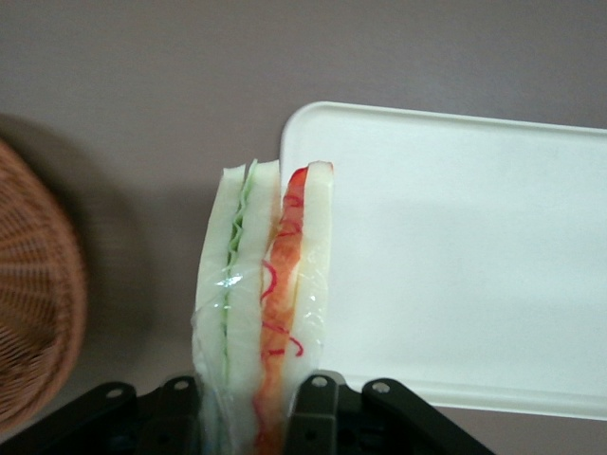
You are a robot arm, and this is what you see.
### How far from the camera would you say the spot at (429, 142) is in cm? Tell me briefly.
The camera is 31.6 cm from the spot at (429, 142).

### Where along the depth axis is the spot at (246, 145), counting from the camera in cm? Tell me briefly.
Maybe 32.0 cm.

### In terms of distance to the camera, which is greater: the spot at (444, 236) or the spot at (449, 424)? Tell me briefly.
I'd go with the spot at (444, 236).

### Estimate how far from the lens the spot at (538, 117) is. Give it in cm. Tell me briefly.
31.1 cm from the camera.

